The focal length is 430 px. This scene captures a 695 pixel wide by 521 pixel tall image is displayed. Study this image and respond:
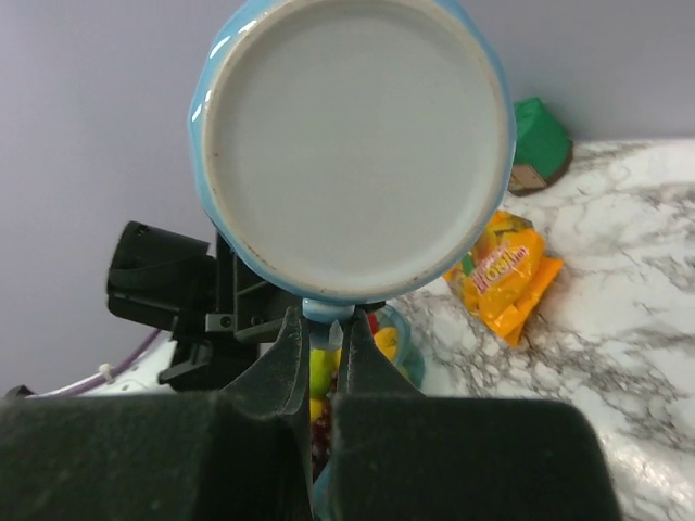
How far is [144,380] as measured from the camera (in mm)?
341

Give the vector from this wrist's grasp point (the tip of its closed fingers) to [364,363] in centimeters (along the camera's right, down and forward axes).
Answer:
(0.9, 0.3, -5.1)

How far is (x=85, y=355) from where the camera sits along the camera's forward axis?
0.691m

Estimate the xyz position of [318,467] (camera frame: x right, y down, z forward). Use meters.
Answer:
(-0.044, 0.283, 0.588)

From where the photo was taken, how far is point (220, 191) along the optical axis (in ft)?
0.389

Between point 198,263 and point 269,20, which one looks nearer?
point 269,20

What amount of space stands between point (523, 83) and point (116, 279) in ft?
2.010

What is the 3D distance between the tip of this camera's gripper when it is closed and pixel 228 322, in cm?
10.4

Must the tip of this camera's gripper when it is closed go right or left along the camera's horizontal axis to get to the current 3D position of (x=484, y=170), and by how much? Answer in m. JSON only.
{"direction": "right", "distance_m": 0.046}

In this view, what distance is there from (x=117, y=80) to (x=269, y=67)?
2.105 ft

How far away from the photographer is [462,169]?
12.5cm

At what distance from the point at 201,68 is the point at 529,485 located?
74.6 centimetres

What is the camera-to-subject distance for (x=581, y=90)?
573mm

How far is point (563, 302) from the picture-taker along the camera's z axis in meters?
0.528

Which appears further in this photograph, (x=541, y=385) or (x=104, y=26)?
(x=104, y=26)

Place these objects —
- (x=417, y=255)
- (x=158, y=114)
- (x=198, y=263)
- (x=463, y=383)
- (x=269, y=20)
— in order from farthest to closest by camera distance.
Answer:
(x=158, y=114), (x=463, y=383), (x=198, y=263), (x=417, y=255), (x=269, y=20)

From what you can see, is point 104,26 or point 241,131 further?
point 104,26

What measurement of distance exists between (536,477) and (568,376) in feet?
1.670

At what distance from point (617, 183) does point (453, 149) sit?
0.552 m

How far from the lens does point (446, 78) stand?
11.7cm

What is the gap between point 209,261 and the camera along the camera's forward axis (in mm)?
304

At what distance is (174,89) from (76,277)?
330 mm

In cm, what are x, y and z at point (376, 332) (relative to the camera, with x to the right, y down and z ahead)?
(4.2, 11.4, 69.9)

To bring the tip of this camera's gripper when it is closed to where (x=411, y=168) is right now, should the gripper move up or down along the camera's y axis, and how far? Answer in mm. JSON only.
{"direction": "up", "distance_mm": 47}

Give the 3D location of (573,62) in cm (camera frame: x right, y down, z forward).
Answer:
(28.5, -25.5, 53.7)

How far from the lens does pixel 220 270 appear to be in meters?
0.246

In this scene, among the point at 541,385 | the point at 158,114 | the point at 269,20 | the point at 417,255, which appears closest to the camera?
the point at 269,20
